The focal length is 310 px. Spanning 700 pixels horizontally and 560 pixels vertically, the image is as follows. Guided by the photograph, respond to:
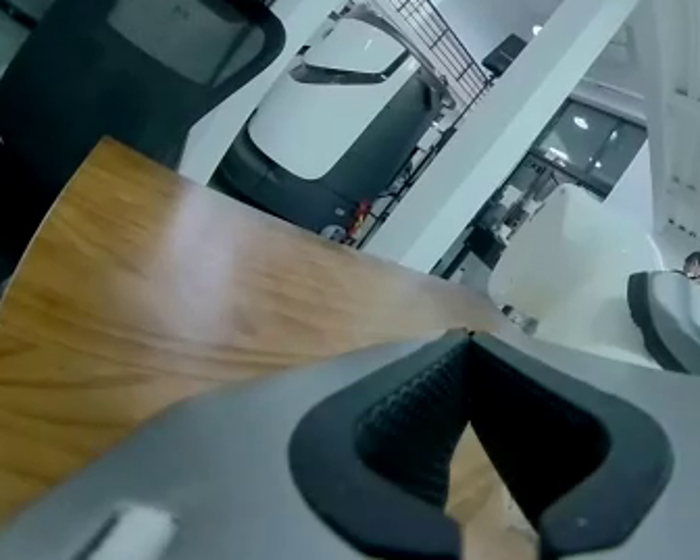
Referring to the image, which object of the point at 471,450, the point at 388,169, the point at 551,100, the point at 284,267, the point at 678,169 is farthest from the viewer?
the point at 678,169

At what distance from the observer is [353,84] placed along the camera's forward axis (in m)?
1.22

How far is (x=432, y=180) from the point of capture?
4.297ft

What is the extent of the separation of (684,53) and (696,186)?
2.20 m

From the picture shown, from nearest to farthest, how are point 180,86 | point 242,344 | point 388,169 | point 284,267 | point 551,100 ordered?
point 242,344 < point 284,267 < point 180,86 < point 551,100 < point 388,169

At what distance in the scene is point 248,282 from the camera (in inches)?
15.46

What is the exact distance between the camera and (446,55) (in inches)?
224.80

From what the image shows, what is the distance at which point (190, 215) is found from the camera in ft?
1.34

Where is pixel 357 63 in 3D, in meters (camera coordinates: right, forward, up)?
(-0.026, 1.179, 0.920)

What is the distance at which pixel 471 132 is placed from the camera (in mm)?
1186

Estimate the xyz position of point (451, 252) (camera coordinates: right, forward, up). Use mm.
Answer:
(602, 1862, 149)

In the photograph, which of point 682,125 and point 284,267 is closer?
point 284,267

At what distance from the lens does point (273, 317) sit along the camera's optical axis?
0.37 metres

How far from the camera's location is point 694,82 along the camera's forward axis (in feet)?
3.65

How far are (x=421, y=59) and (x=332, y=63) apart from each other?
425 millimetres

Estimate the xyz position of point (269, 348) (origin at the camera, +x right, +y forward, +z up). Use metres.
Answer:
(-0.079, 0.336, -0.068)

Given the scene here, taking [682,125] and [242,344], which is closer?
[242,344]

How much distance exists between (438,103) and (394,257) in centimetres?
80.6

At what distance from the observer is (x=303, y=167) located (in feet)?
4.56

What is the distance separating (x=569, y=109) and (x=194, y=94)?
7517mm

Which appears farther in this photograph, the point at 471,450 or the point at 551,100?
the point at 551,100

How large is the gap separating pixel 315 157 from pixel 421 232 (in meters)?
0.58

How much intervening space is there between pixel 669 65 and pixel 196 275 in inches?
116.94
